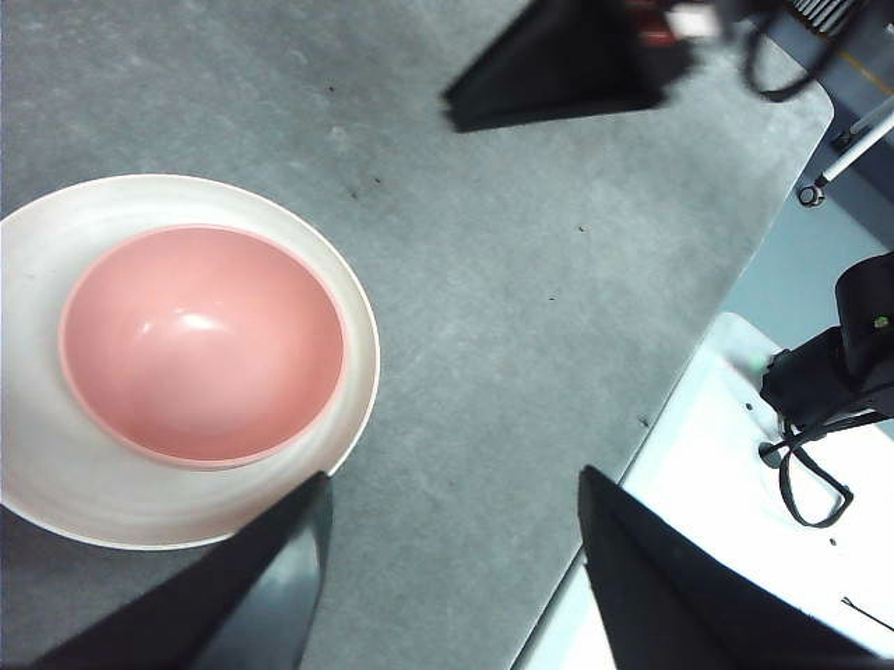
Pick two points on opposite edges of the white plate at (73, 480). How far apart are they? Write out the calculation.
True size ≈ 17.4 cm
Edge pixels: (190, 177), (190, 545)
Apparent size = 545 - 177 = 368 px
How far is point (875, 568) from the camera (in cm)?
45.1
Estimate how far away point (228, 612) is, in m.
0.078
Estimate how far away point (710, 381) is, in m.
0.472
